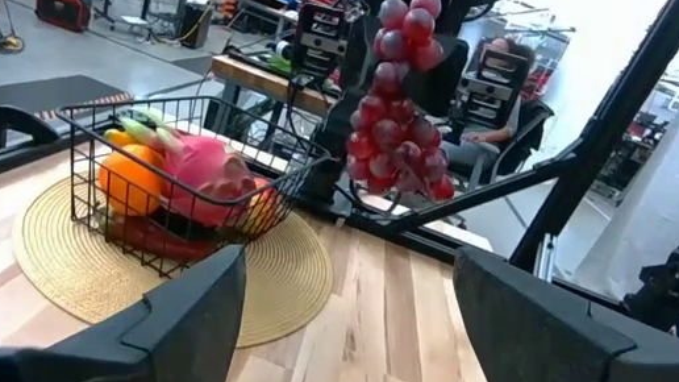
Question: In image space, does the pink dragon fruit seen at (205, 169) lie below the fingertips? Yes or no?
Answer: no

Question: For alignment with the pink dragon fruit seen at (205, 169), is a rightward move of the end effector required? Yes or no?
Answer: no

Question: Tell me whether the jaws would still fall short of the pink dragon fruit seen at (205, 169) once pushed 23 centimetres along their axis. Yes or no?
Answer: yes

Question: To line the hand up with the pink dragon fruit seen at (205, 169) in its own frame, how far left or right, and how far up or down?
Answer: 12.6 centimetres left, then 6.9 centimetres down

